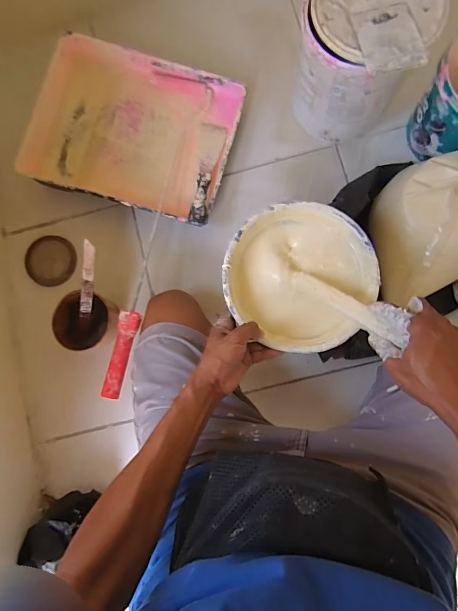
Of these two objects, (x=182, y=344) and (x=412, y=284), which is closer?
(x=182, y=344)

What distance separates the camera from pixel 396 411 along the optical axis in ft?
1.62

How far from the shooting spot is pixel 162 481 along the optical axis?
14.70 inches

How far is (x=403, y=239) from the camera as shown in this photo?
59.0 centimetres

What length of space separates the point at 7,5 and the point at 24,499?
3.207ft

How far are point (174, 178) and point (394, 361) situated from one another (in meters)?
0.50

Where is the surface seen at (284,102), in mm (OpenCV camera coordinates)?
(108, -392, 718)

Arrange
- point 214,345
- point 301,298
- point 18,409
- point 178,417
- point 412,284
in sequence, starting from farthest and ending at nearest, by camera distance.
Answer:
point 18,409, point 412,284, point 301,298, point 214,345, point 178,417

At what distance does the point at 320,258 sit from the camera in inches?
20.79

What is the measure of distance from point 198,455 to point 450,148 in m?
0.62

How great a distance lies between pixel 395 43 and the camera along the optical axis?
1.623ft

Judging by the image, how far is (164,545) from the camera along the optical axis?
411mm

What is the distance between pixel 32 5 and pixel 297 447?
3.363 ft

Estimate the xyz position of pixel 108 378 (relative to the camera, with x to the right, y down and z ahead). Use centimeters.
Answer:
(-18.9, 11.4, 58.1)

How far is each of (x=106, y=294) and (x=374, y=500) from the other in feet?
1.81

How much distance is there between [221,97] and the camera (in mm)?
697

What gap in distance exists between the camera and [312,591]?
25.6cm

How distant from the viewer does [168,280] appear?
0.69 metres

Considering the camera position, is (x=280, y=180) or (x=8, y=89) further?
(x=8, y=89)

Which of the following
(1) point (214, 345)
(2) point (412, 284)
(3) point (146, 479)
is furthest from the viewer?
(2) point (412, 284)

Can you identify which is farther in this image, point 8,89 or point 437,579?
point 8,89

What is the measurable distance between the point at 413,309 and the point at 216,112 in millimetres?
526

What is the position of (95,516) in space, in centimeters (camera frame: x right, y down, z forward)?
(-12.1, 19.3, 33.9)
